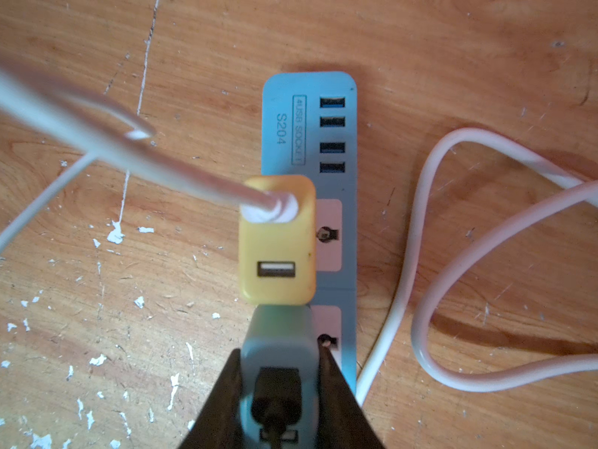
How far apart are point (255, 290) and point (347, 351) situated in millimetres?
66

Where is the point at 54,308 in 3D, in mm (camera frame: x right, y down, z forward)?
(-163, 52, 156)

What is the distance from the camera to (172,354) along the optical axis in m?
0.157

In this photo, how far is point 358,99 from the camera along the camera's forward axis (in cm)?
16.0

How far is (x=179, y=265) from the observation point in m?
0.158

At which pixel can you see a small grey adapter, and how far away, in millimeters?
[280, 341], 81 millimeters

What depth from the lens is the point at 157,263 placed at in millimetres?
157

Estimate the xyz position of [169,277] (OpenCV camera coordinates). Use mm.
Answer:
(-84, 31, 157)

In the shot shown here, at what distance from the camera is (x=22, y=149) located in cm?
15.7

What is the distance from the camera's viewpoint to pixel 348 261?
129 millimetres

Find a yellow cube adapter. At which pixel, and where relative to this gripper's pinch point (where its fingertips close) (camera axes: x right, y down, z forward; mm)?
(278, 253), offset (-1, -39, -6)

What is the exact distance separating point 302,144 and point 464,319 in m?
0.138

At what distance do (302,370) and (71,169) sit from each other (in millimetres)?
188

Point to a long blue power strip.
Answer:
(280,116)

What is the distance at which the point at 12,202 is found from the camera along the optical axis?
6.14 inches

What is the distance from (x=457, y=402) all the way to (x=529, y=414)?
41 mm

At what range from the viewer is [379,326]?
159 mm
